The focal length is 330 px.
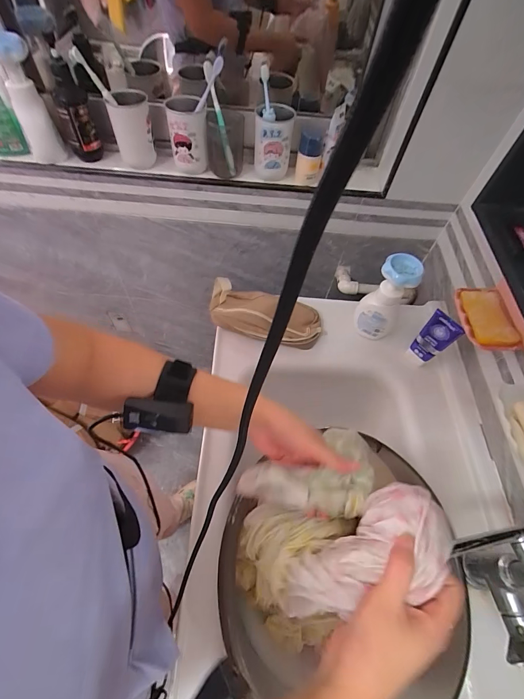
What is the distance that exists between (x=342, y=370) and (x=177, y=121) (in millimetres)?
591

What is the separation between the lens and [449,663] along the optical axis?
43.7 centimetres

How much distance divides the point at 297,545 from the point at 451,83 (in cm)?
73.8

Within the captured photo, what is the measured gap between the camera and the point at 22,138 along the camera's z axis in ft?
2.204

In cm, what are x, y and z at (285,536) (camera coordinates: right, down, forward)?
(2.8, 22.1, 38.6)

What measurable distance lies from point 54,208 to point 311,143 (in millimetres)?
613

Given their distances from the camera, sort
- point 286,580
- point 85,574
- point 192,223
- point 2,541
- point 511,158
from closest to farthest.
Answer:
point 2,541, point 85,574, point 286,580, point 511,158, point 192,223

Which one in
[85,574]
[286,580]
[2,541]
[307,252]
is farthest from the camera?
[286,580]

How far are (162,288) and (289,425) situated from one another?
779 millimetres

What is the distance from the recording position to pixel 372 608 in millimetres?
252

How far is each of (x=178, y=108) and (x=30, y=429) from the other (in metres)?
0.671

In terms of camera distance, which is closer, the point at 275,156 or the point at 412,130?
the point at 412,130

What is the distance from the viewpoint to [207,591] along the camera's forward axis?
690 mm

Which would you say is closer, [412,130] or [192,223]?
[412,130]

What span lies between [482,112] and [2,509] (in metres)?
0.883

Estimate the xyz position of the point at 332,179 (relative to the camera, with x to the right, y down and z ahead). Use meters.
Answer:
(0.013, -0.032, 0.061)

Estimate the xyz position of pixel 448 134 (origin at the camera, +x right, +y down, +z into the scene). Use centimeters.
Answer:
(35.5, -41.0, 62.2)

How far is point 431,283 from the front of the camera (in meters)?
0.805

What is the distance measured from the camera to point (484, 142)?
0.655 m

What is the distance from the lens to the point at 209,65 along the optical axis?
2.127 feet

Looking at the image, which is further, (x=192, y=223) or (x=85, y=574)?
(x=192, y=223)

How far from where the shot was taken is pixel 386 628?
238mm

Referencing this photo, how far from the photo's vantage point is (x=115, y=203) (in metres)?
0.755
